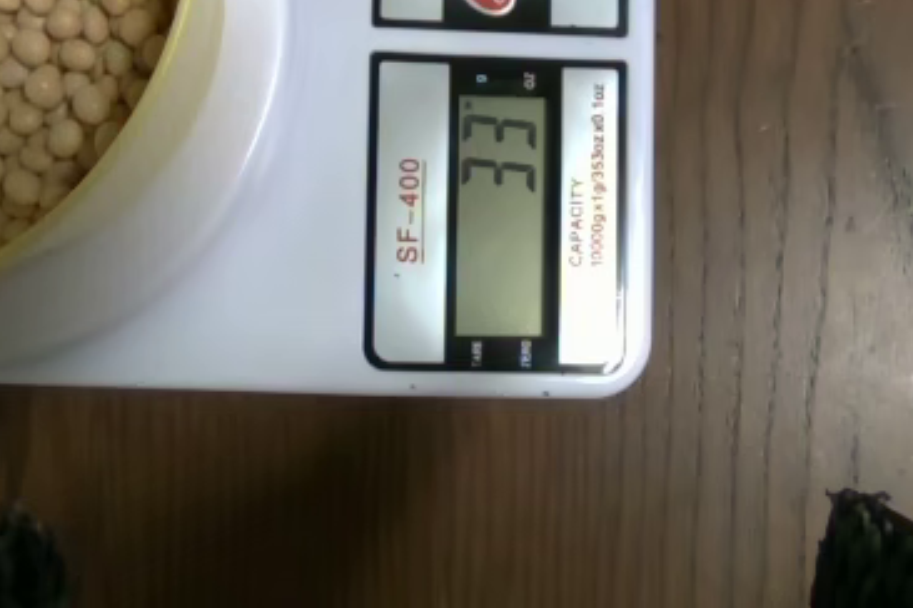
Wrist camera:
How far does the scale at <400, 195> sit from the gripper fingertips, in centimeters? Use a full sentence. From the end effector fingertips to the scale at <400, 195> it is 9.4 cm.
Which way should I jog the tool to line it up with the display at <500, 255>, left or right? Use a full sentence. In the photo, the display at <500, 255> is found to the right of the gripper.
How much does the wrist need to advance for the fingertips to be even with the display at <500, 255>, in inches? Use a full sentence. The forward offset of the display at <500, 255> from the gripper's fingertips along the tool axis is 3.4 in.
